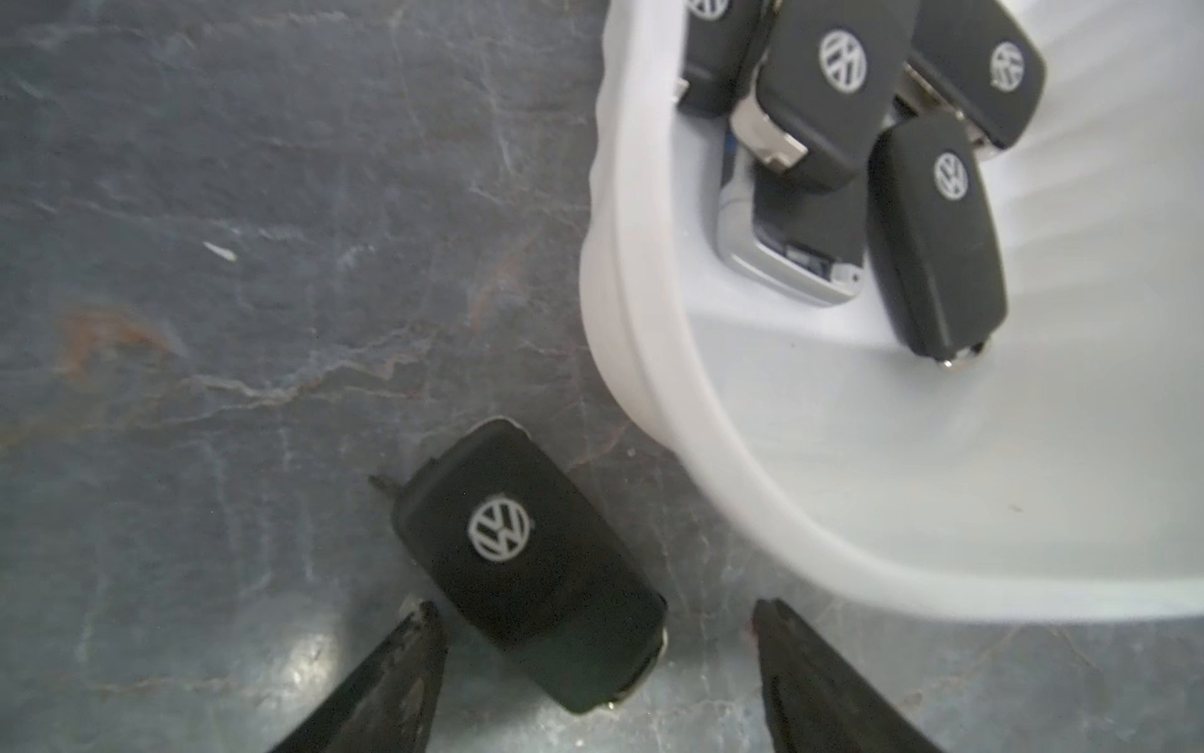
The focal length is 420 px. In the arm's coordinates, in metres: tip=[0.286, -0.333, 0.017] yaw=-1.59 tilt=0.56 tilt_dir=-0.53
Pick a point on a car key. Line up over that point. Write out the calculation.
Car key: at (522, 560)
Spot straight below the gripper: (597, 618)
Offset right in the picture ≈ -0.017 m
Offset up in the picture ≈ 0.016 m
Picture right, in the arm's axes = (cos(yaw), sin(yaw)) = (cos(-1.59), sin(-1.59)) = (-0.019, -1.000)
Picture up, in the arm's axes = (-sin(yaw), cos(yaw)) = (1.000, -0.019)
Move = offset right × picture right + offset up × picture up = -0.017 × (-0.019, -1.000) + 0.016 × (1.000, -0.019) = (0.016, 0.017) m
Target = tip + move = (0.286, -0.333) + (0.016, 0.017) = (0.302, -0.316) m
Distance to move = √(0.016² + 0.017²) = 0.023 m
Lined up before the move (within 0.02 m)? 0.023 ≥ 0.02, so no
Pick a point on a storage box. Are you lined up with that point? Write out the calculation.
Storage box: at (625, 293)
Spot straight below the gripper: (597, 618)
Offset right in the picture ≈ -0.013 m, after correcting for the viewing angle (in raw pixels, the point is right of the landing spot)
Offset up in the picture ≈ 0.058 m
Picture right, in the arm's axes = (cos(yaw), sin(yaw)) = (cos(-1.59), sin(-1.59)) = (-0.019, -1.000)
Picture up, in the arm's axes = (-sin(yaw), cos(yaw)) = (1.000, -0.019)
Move = offset right × picture right + offset up × picture up = -0.013 × (-0.019, -1.000) + 0.058 × (1.000, -0.019) = (0.058, 0.012) m
Target = tip + move = (0.286, -0.333) + (0.058, 0.012) = (0.344, -0.321) m
Distance to move = √(0.058² + 0.012²) = 0.059 m
Lined up (within 0.02 m)? 0.059 ≥ 0.02, so no
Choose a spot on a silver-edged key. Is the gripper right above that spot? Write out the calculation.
Silver-edged key: at (781, 260)
Spot straight below the gripper: (597, 618)
Offset right in the picture ≈ 0.045 m
Offset up in the picture ≈ 0.079 m
Picture right, in the arm's axes = (cos(yaw), sin(yaw)) = (cos(-1.59), sin(-1.59)) = (-0.019, -1.000)
Picture up, in the arm's axes = (-sin(yaw), cos(yaw)) = (1.000, -0.019)
Move = offset right × picture right + offset up × picture up = 0.045 × (-0.019, -1.000) + 0.079 × (1.000, -0.019) = (0.078, -0.047) m
Target = tip + move = (0.286, -0.333) + (0.078, -0.047) = (0.364, -0.380) m
Distance to move = √(0.078² + (-0.047)²) = 0.091 m
Lined up (within 0.02 m)? 0.091 ≥ 0.02, so no
